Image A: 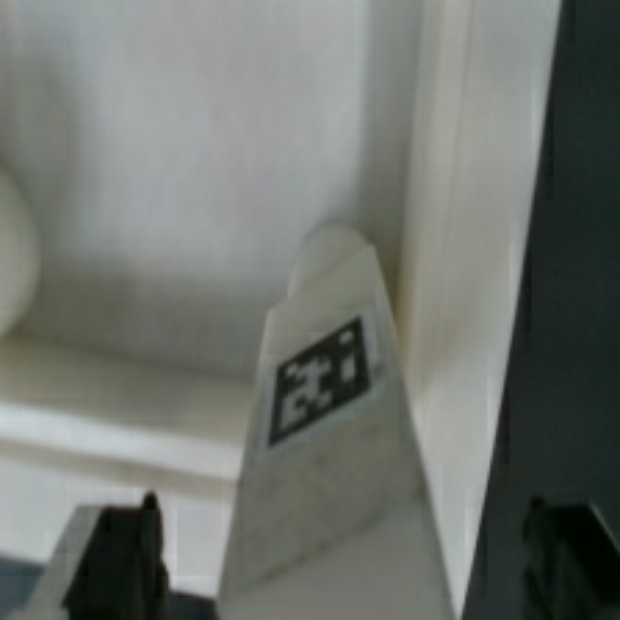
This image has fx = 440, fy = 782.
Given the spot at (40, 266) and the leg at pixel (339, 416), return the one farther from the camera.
The spot at (40, 266).
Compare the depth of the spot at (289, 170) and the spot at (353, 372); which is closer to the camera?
The spot at (353, 372).
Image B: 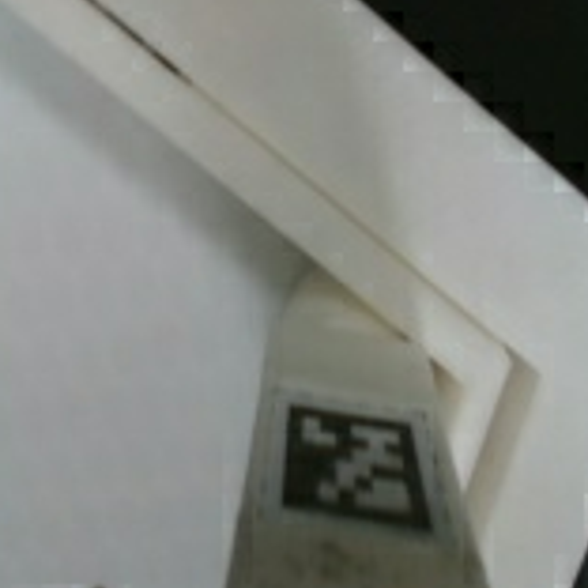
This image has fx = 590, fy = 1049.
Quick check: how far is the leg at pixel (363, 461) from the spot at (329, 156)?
0.040 m.
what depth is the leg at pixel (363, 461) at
0.087 m.
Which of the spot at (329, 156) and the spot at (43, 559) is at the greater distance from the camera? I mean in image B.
The spot at (43, 559).
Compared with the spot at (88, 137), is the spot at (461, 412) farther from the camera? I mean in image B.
No.
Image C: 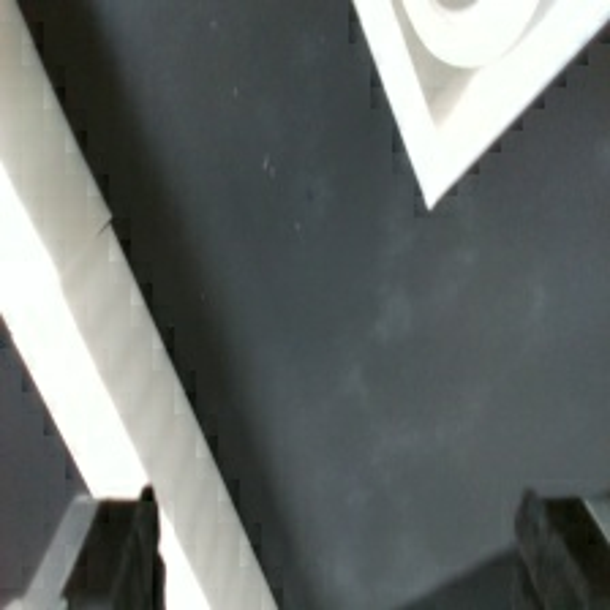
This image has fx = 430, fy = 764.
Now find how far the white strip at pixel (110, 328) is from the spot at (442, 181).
0.106 m.
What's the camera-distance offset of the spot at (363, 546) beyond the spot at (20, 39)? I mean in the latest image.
0.032 m.
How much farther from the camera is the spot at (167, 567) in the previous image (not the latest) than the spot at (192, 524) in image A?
0.021 m.
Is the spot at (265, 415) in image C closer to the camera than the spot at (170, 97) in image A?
No.
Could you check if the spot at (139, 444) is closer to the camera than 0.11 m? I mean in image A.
No.
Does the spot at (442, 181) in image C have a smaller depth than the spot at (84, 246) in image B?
Yes.
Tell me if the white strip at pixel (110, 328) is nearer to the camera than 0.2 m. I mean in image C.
Yes.
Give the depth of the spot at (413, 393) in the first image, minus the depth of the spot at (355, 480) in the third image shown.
-0.033 m.
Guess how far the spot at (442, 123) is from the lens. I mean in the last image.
0.103 m.
